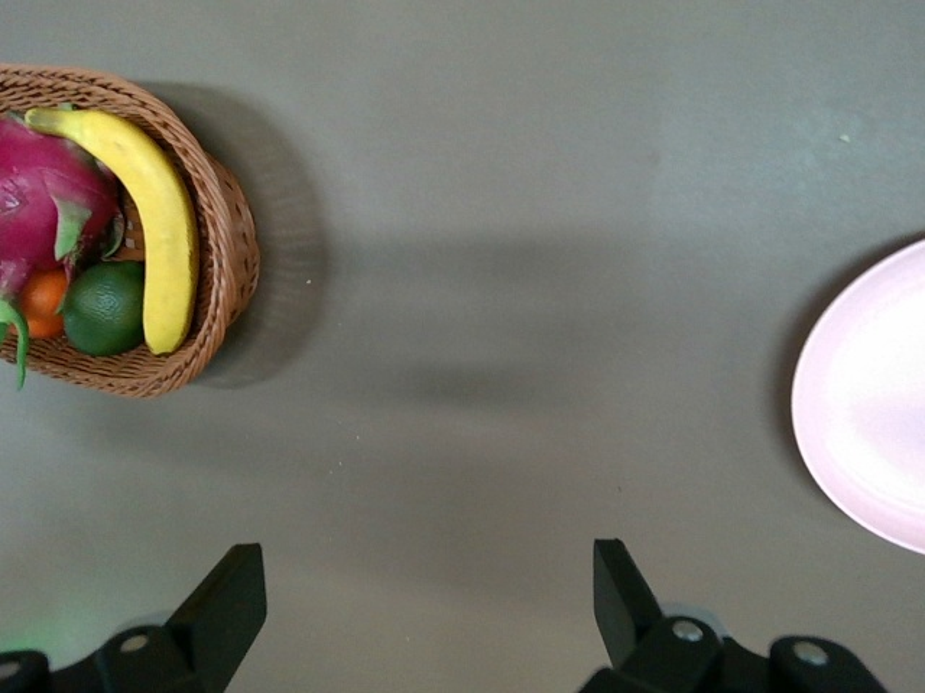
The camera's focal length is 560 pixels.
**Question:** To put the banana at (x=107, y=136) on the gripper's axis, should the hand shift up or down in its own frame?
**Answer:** up

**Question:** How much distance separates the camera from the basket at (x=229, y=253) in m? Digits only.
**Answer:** 0.387

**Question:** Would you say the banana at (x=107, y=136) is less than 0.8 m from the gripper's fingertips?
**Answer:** yes

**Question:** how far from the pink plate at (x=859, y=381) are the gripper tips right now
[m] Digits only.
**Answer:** 0.300

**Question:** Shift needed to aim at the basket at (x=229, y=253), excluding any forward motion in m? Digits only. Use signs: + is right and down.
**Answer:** -0.152, -0.100

